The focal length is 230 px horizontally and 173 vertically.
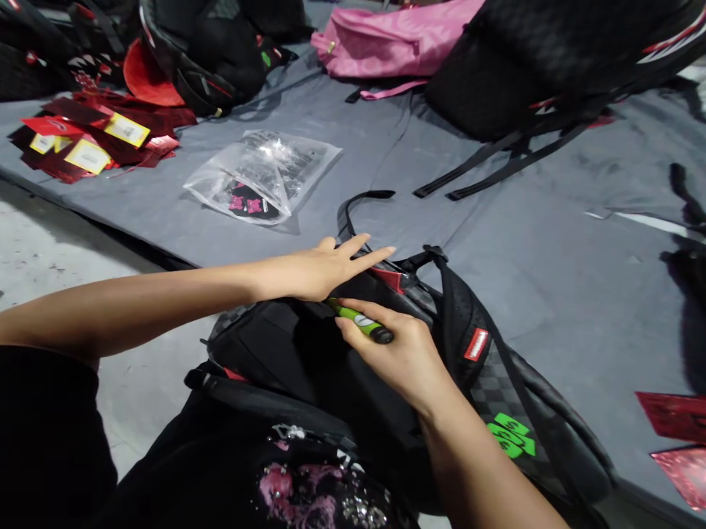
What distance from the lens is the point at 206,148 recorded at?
0.52 m

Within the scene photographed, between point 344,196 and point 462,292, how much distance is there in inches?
13.61

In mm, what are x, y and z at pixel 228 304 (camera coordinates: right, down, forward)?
(-100, 45, 171)

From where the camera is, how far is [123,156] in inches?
16.54

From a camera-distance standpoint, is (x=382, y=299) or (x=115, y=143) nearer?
(x=382, y=299)

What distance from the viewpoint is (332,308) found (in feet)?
0.94

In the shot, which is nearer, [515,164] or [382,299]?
[382,299]

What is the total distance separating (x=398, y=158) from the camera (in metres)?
0.64

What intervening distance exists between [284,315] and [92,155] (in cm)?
64.6

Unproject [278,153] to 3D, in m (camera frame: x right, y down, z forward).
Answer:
(-0.152, -0.309, 0.466)

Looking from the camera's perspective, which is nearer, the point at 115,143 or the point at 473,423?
the point at 473,423

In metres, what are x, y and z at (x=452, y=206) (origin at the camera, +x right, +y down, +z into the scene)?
(0.204, -0.167, 0.598)

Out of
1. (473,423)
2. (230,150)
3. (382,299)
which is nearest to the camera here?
(473,423)

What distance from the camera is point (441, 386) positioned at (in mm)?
216

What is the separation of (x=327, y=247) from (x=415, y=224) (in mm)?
308

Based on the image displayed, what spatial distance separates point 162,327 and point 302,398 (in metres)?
0.30

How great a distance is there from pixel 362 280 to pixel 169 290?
0.739ft

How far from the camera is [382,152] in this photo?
63.7 cm

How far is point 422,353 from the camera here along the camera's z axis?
0.22 metres

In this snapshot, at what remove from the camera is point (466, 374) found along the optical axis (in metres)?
0.30

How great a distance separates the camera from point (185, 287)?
0.503 ft

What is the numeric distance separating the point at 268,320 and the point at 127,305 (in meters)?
0.18

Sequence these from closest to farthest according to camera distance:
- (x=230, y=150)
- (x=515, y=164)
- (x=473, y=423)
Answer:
1. (x=473, y=423)
2. (x=230, y=150)
3. (x=515, y=164)
